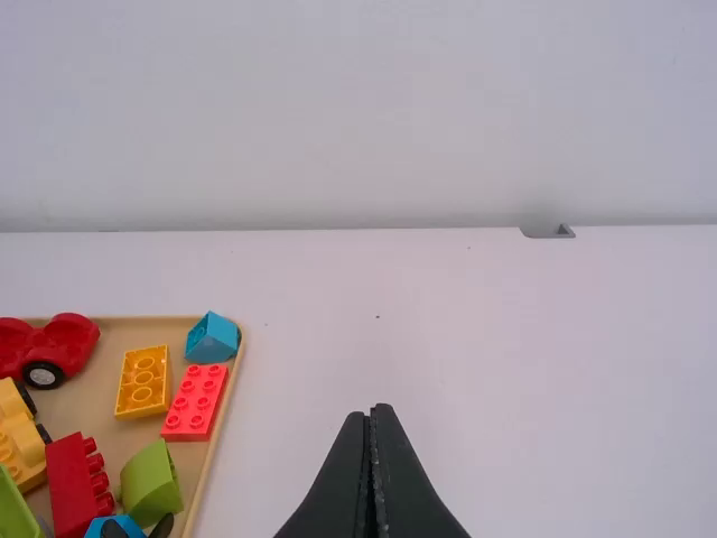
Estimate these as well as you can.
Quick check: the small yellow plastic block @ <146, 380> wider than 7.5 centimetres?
No
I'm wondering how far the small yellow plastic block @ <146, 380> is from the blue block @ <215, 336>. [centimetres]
5.8 centimetres
